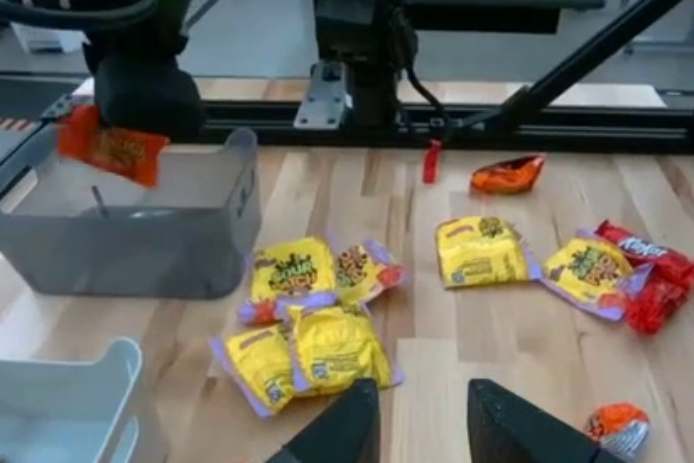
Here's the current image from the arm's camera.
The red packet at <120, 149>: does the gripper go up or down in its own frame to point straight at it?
Move up.
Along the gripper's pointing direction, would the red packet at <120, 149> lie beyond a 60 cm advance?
no
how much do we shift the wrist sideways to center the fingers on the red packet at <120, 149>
Looks like 16.4 cm left.
